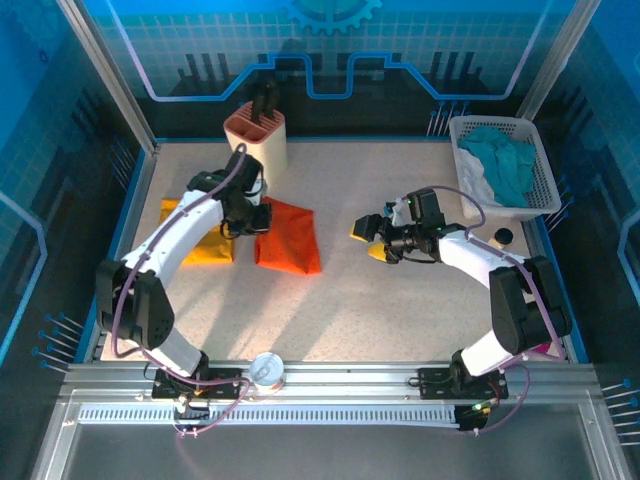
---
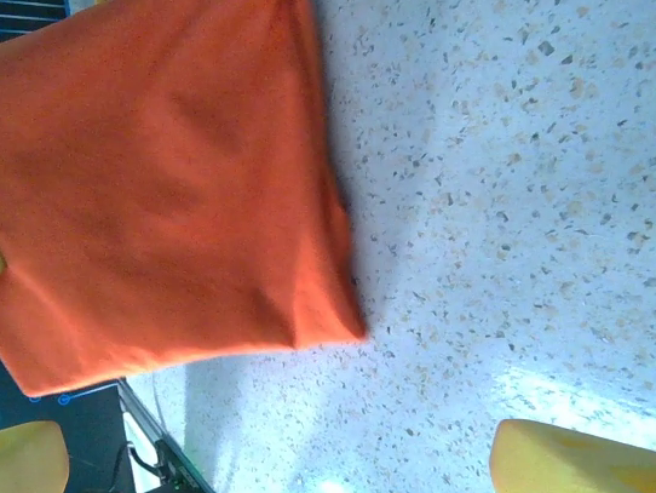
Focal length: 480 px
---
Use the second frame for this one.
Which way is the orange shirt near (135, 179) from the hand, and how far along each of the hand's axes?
Go 7.0cm left, 0.6cm up and 16.7cm forward.
